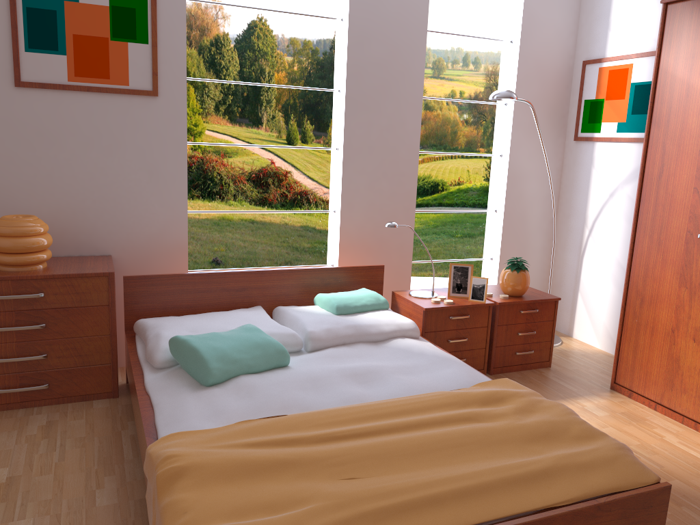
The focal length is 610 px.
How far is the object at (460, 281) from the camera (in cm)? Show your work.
Opposite edges: (460, 263), (460, 297)
Real size ≈ 18.9 cm
Size in the image = 297 - 263 = 34 px
Depth = focal length * real size / size in the image = 610 * 18.9 / 34 = 339.1 cm
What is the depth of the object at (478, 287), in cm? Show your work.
Opposite edges: (480, 277), (477, 301)
Real size ≈ 13.6 cm
Size in the image = sqrt((480 - 477)^2 + (301 - 277)^2) = 24 px
Depth = focal length * real size / size in the image = 610 * 13.6 / 24 = 345.7 cm
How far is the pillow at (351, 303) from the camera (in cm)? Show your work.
Opposite edges: (315, 304), (383, 296)
Real size ≈ 36.5 cm
Size in the image = sqrt((383 - 315)^2 + (304 - 296)^2) = 68 px
Depth = focal length * real size / size in the image = 610 * 36.5 / 68 = 327.4 cm
